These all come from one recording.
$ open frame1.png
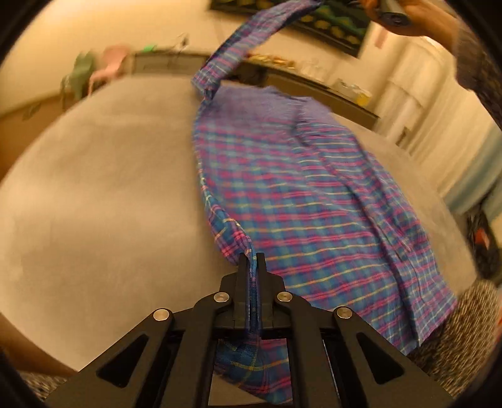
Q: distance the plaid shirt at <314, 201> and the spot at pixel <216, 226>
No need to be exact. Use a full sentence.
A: The 3D distance between the plaid shirt at <314, 201> and the spot at pixel <216, 226> comes to 5 in.
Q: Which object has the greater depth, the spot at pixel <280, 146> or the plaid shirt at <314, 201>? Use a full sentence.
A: Of the spot at pixel <280, 146> and the plaid shirt at <314, 201>, the one with the larger depth is the spot at pixel <280, 146>.
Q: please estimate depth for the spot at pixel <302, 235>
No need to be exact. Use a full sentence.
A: The image puts the spot at pixel <302, 235> at a depth of 7 in.
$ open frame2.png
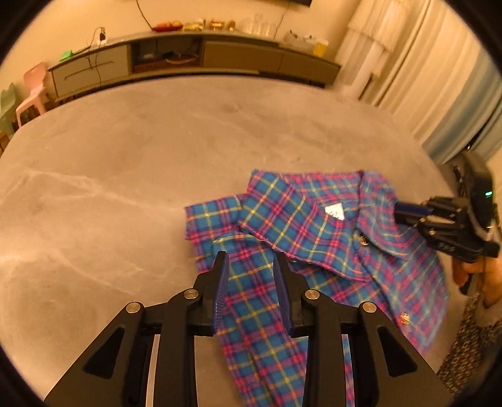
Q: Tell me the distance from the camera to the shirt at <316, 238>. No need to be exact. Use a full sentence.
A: Along the camera's viewing axis, the shirt at <316, 238> is 6 in out.
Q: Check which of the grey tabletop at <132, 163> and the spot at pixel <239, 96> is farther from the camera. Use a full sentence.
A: Ranking the grey tabletop at <132, 163> and the spot at pixel <239, 96> by depth, the farther comes out as the spot at pixel <239, 96>.
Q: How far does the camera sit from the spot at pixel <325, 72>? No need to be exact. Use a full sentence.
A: Relative to the camera, the spot at pixel <325, 72> sits at a depth of 48 in.
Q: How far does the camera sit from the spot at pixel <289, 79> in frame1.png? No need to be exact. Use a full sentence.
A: The image puts the spot at pixel <289, 79> in frame1.png at a depth of 48 in.
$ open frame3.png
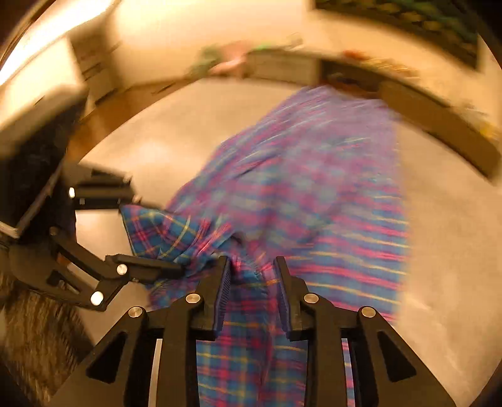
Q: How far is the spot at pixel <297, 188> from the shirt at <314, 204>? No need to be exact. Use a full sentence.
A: The real-world distance between the spot at pixel <297, 188> and the shirt at <314, 204> is approximately 1 in.
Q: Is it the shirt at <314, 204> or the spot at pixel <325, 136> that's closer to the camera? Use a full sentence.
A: The nearer to the camera, of the shirt at <314, 204> and the spot at pixel <325, 136>, is the shirt at <314, 204>.
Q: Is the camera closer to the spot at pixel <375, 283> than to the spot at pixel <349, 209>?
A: Yes.
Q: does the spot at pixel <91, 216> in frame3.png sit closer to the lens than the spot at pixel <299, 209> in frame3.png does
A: No.
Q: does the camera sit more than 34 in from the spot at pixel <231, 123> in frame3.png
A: No.
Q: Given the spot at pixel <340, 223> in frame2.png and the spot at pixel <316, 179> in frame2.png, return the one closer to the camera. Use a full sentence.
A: In the depth comparison of the spot at pixel <340, 223> in frame2.png and the spot at pixel <316, 179> in frame2.png, the closer one is the spot at pixel <340, 223> in frame2.png.
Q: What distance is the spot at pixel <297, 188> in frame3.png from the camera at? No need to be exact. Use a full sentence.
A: The spot at pixel <297, 188> in frame3.png has a depth from the camera of 9 in.
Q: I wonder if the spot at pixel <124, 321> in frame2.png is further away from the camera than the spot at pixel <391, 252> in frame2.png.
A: No.
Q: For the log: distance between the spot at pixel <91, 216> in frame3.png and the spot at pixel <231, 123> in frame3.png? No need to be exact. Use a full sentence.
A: The segment joining the spot at pixel <91, 216> in frame3.png and the spot at pixel <231, 123> in frame3.png has a length of 13 in.
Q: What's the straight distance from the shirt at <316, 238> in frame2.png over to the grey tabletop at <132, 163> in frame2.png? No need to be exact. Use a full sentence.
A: Going straight from the shirt at <316, 238> in frame2.png to the grey tabletop at <132, 163> in frame2.png covers 7 in.
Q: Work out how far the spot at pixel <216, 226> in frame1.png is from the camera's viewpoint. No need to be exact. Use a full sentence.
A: The spot at pixel <216, 226> in frame1.png appears at a camera distance of 6 in.
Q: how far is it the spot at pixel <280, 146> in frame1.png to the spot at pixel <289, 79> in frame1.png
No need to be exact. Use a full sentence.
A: The Euclidean distance from the spot at pixel <280, 146> in frame1.png to the spot at pixel <289, 79> in frame1.png measures 53 in.
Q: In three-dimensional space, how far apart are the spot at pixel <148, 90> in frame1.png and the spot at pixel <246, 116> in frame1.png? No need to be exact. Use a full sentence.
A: As the crow flies, the spot at pixel <148, 90> in frame1.png to the spot at pixel <246, 116> in frame1.png is 9 in.
